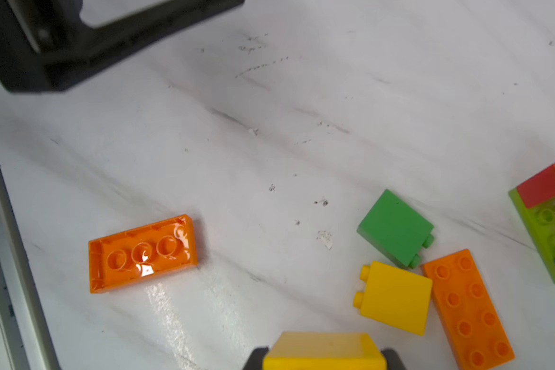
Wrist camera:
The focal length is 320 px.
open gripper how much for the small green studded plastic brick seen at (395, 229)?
Roughly 3.9 cm
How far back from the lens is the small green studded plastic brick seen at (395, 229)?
Roughly 20.8 cm
